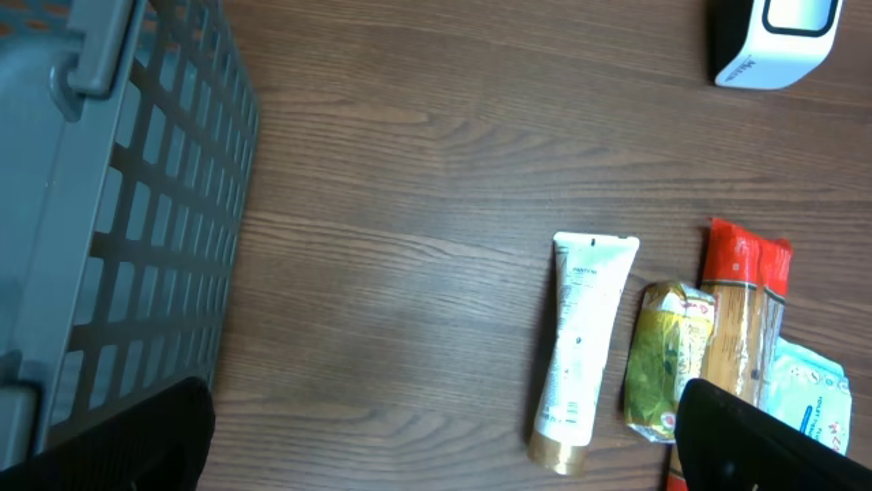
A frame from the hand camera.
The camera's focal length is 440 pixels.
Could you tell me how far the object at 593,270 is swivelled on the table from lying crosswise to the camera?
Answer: 72 deg.
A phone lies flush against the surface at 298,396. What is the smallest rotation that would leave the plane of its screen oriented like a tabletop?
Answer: 0 deg.
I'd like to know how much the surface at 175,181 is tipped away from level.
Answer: 86 deg.
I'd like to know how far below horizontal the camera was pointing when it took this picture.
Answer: 81 deg.
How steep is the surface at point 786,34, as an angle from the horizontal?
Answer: 15 deg.
